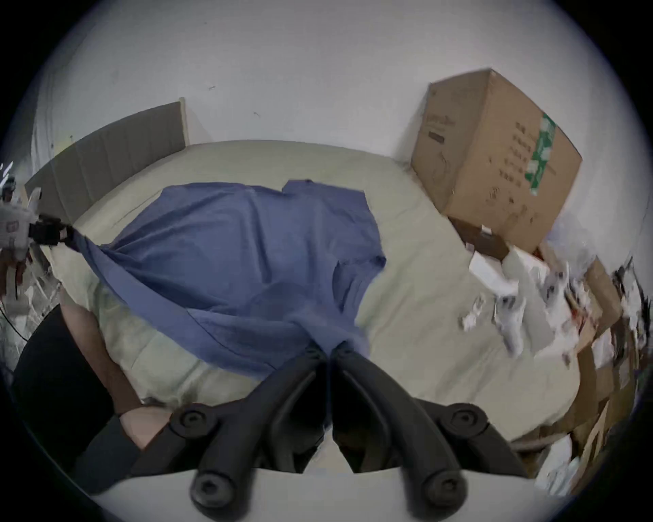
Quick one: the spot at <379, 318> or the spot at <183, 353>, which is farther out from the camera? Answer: the spot at <379, 318>
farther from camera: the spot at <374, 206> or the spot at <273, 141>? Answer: the spot at <273, 141>
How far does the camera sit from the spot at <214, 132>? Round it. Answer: 0.96 m
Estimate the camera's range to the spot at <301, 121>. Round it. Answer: 0.90 m
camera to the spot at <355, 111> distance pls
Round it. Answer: 0.83 m
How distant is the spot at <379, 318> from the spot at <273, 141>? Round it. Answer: 1.10 m
